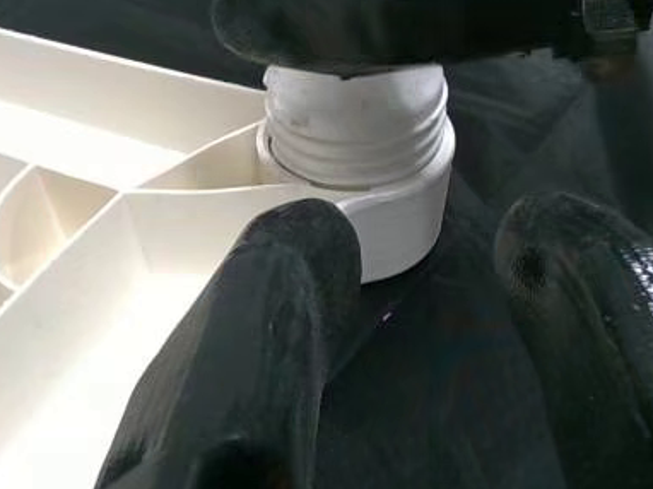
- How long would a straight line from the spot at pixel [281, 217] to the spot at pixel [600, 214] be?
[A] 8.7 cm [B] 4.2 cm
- B
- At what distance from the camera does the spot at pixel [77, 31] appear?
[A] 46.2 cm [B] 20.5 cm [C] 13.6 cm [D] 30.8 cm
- D
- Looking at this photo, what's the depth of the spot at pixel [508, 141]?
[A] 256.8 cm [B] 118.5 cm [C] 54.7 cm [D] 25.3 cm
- D
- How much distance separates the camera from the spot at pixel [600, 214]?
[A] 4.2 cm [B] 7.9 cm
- B
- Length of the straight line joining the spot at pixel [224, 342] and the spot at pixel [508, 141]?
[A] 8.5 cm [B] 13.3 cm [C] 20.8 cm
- C
